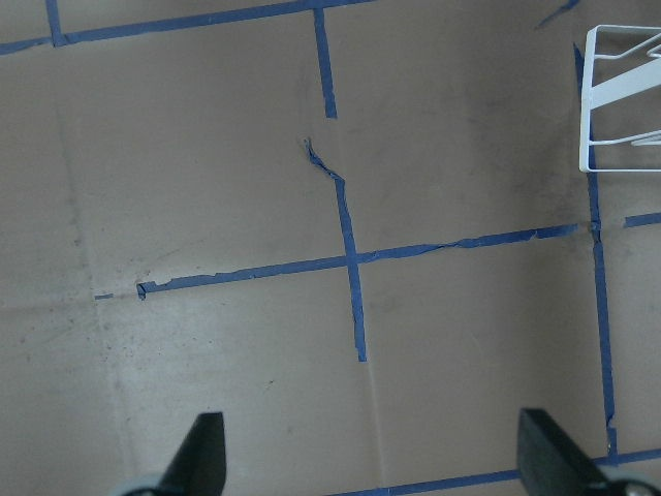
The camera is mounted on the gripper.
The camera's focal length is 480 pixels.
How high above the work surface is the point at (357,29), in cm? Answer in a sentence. Relative to the work surface, the height of the point at (357,29) is 0.0cm.
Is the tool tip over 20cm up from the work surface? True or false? true
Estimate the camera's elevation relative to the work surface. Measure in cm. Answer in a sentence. The lens's height over the work surface is 45.7cm.
